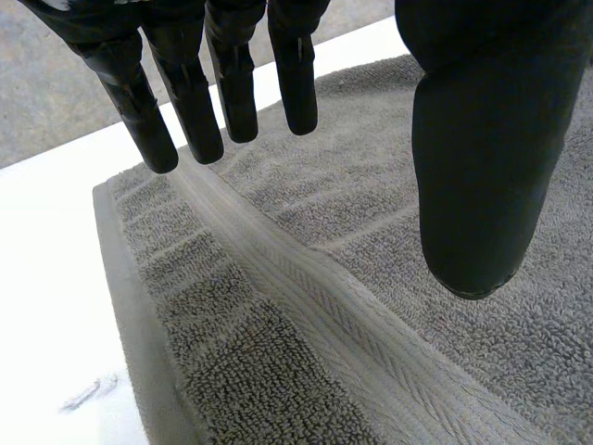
Distance of point (361, 44) from the lens in inches? About 26.2 in
Distance of point (116, 341) from the lens in inches? About 7.5 in
Distance of point (54, 314) from the lens in inches? About 8.8 in
Distance of point (325, 329) from the lens in inches? About 6.6 in
